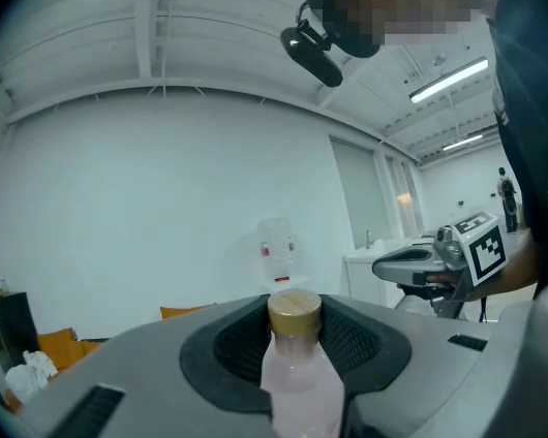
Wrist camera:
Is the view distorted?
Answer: Yes, the wide-angle lens visibly curves the straight lines of the room.
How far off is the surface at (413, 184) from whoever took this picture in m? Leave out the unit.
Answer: 3.30
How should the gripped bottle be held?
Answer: Upright, with a gentle grip
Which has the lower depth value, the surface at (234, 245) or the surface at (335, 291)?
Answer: surface at (234, 245)
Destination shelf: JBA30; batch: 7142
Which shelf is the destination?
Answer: The destination shelf is JBA30.
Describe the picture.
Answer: A gripper holds a pale bottle with a gold-tan cap in a white room, while a person at the right holds another gripper device with a black-and-white marker on it.
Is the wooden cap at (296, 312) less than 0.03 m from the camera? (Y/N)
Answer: N
